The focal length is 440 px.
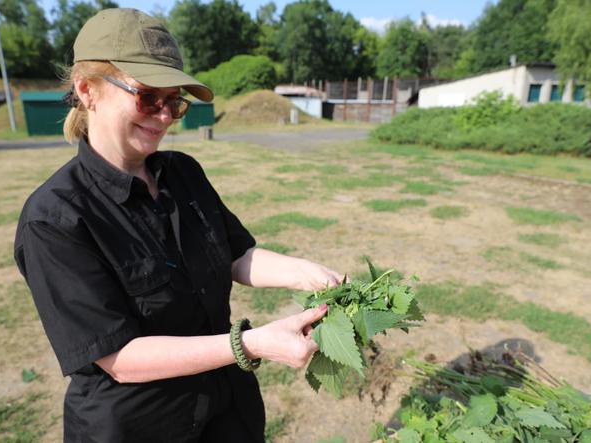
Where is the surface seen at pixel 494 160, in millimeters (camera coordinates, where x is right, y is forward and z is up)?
(6795, 15001, 2084)

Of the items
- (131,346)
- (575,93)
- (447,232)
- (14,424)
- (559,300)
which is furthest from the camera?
(575,93)

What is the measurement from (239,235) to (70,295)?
3.03ft

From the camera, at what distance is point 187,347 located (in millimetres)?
1387

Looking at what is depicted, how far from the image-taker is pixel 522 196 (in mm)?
9772

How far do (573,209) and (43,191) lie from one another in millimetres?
9694

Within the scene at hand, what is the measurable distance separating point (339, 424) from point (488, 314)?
7.46ft

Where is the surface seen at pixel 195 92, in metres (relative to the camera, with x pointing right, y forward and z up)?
(-0.40, 1.74, 0.52)

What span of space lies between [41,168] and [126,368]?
14493mm

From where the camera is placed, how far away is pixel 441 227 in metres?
7.41

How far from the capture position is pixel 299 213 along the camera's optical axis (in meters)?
8.16

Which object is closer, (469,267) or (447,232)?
(469,267)

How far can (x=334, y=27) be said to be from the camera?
67753 millimetres

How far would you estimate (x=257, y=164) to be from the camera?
14230mm

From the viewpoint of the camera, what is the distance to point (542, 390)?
2.19 m

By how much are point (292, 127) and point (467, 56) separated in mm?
52329

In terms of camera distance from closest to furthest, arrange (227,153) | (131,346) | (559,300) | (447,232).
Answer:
(131,346) < (559,300) < (447,232) < (227,153)

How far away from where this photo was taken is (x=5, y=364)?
370cm

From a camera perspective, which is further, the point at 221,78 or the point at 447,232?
the point at 221,78

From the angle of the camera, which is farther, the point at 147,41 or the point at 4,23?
the point at 4,23

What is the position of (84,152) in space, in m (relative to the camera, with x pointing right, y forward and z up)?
(-0.77, 1.59, 0.25)

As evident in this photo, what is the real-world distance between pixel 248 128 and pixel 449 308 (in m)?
29.2

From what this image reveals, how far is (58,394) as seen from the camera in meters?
3.35
